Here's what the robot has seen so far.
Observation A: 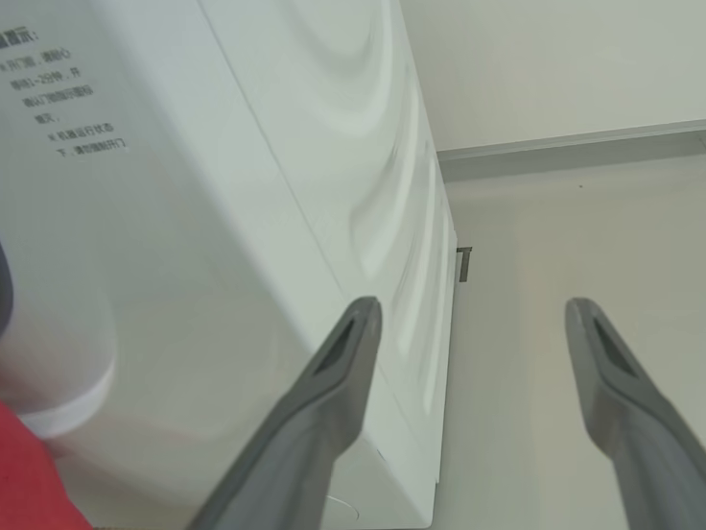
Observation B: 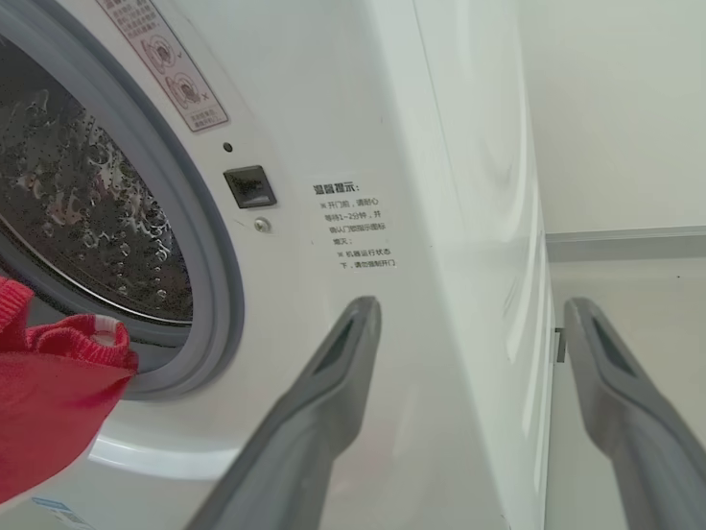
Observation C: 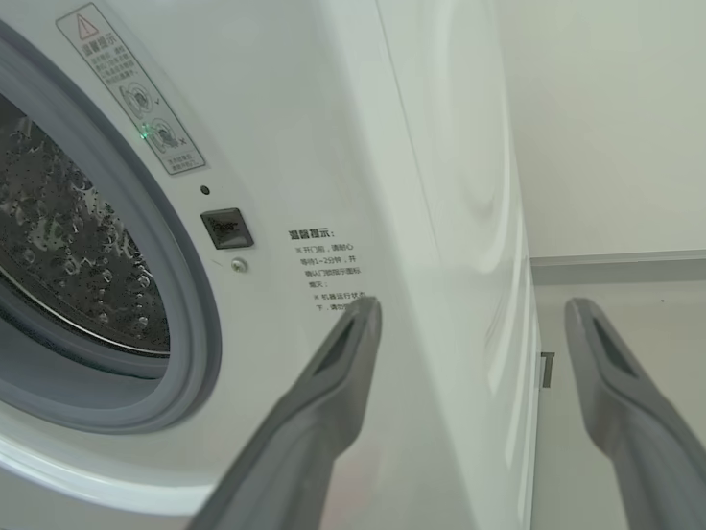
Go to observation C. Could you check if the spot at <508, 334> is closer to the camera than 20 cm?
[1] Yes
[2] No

2

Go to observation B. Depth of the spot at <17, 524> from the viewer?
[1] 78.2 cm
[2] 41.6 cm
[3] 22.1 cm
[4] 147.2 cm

1

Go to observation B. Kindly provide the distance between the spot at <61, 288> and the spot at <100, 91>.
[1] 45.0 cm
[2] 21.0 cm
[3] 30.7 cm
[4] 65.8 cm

3

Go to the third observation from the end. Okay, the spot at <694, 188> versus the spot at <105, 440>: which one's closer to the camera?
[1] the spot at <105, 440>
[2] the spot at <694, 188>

1

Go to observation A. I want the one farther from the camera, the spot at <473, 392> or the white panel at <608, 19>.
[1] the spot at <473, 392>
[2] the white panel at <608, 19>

2

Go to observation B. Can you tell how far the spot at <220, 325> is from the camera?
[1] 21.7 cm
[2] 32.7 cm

2

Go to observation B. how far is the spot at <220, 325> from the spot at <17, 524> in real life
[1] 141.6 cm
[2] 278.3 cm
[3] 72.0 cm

3

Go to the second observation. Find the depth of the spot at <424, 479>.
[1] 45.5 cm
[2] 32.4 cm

2

